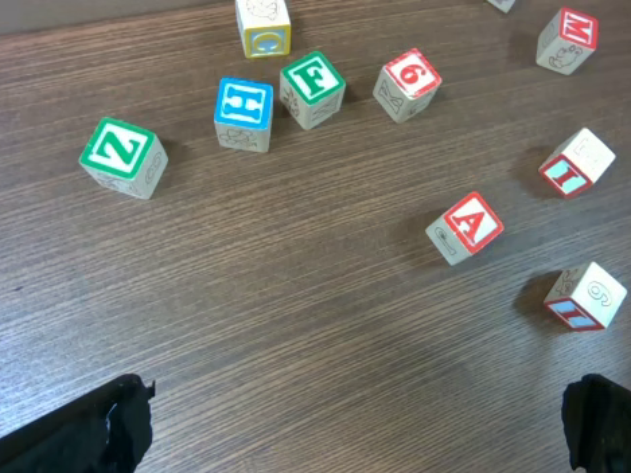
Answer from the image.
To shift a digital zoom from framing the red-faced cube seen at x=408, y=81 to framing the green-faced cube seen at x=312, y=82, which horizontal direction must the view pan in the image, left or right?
left
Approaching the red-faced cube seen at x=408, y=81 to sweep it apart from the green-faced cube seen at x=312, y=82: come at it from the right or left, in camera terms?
left
